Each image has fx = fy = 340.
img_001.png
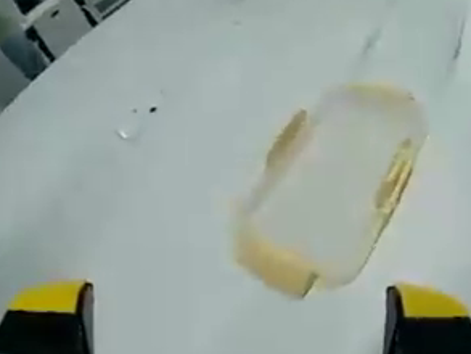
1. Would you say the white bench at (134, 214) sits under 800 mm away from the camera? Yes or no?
Yes
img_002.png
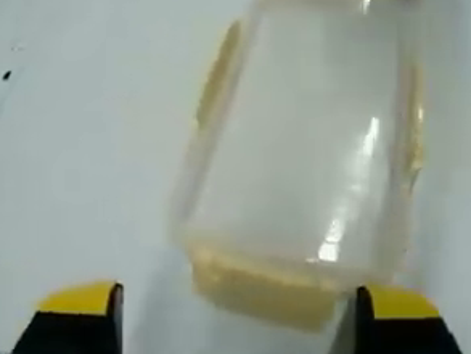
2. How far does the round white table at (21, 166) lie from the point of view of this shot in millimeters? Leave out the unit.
205
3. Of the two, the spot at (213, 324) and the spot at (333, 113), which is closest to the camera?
spot at (213, 324)
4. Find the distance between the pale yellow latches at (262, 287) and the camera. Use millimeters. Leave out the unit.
147
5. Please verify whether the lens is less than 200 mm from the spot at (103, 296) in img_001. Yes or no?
No
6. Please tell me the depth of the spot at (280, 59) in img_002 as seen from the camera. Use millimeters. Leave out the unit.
187
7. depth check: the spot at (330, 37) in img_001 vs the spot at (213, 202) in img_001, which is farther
spot at (330, 37) in img_001
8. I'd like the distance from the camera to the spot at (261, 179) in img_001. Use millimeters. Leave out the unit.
295
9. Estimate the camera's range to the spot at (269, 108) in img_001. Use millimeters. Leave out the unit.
347
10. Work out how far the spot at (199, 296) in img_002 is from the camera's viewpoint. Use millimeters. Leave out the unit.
151
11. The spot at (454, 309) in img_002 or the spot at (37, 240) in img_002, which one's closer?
spot at (454, 309) in img_002
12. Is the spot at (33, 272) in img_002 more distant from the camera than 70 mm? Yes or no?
Yes
